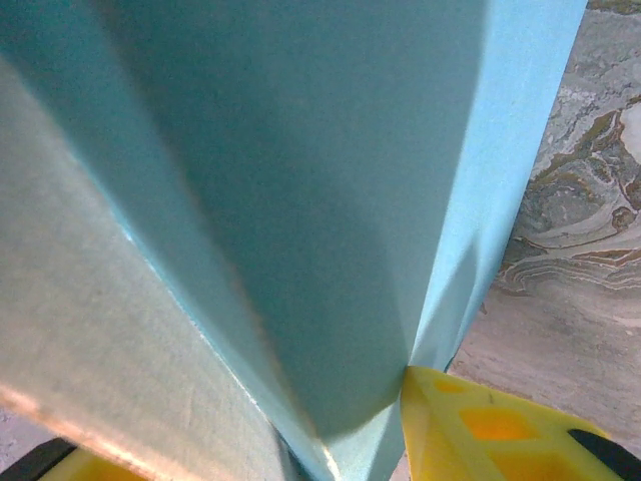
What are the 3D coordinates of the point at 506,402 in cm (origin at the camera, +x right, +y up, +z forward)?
(3.4, -3.0, 7.2)

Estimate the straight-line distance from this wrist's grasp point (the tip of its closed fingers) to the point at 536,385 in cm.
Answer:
19.2

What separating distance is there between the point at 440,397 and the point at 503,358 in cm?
19.1

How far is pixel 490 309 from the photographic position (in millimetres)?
220

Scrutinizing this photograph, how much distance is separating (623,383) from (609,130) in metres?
0.124

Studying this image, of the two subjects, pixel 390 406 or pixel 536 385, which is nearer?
pixel 390 406

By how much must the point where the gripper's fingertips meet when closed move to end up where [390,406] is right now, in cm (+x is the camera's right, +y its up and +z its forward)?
(1.6, -0.5, 0.1)

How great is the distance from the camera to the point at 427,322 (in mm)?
104

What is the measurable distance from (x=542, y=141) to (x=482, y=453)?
0.120 m

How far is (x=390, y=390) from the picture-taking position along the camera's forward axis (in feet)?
0.299

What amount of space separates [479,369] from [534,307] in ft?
0.310

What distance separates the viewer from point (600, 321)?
0.167 metres

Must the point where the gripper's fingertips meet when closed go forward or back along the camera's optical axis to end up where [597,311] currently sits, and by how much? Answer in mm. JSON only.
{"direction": "forward", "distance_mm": 72}

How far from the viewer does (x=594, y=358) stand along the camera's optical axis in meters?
0.182

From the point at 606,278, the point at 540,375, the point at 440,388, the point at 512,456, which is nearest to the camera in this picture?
the point at 512,456

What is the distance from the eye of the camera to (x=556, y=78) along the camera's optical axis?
0.118m

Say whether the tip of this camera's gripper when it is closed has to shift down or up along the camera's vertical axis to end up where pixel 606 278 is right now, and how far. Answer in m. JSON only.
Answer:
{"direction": "up", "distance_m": 0.021}

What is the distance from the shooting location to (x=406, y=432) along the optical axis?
8.8cm

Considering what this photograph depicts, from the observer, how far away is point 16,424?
50.6cm

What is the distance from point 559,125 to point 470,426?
10.9 cm

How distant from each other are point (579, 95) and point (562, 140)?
17 mm

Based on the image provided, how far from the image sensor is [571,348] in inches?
7.45

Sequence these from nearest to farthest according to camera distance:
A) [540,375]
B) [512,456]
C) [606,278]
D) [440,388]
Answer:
[512,456] < [440,388] < [606,278] < [540,375]

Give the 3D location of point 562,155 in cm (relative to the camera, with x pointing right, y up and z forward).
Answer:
(8.5, 3.0, 13.7)

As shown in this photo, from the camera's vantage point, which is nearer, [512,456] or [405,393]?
[512,456]

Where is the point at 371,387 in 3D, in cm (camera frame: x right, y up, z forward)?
(1.1, -3.2, 8.4)
